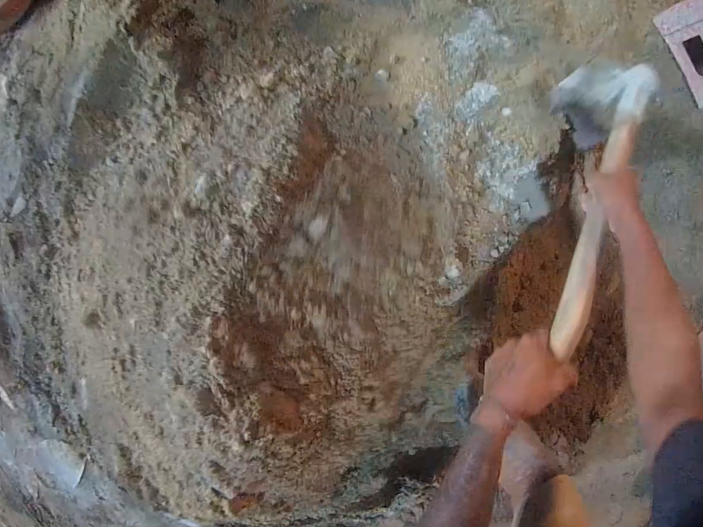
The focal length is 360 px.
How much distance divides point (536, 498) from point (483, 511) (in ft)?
0.481

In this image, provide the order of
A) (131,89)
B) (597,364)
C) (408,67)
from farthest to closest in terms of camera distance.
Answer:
(597,364) → (408,67) → (131,89)

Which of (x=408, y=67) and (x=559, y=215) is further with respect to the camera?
(x=559, y=215)

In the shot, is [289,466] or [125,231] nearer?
[289,466]

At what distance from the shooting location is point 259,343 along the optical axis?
0.403 meters

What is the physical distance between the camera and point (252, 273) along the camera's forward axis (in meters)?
0.442

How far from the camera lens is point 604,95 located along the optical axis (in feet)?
1.789

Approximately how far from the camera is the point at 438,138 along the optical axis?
2.269 ft

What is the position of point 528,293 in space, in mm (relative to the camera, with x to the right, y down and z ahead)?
(425, 72, 802)

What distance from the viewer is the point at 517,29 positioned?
60.8cm

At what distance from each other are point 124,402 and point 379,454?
43.6 cm

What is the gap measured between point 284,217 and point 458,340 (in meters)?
0.375

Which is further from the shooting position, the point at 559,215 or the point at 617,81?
the point at 559,215

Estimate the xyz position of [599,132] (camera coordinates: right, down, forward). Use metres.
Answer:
(0.552, -0.301, 0.638)

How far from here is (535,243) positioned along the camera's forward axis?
772 mm

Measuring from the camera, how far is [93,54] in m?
0.482

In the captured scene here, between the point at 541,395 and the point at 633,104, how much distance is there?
501mm

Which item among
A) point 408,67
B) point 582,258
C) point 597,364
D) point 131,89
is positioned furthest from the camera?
point 597,364

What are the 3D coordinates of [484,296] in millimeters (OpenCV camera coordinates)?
(247, 62, 644)

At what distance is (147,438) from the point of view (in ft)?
1.332

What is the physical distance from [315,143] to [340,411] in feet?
1.407

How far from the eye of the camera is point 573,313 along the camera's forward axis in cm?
34.2

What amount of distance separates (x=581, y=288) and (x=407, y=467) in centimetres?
67.0
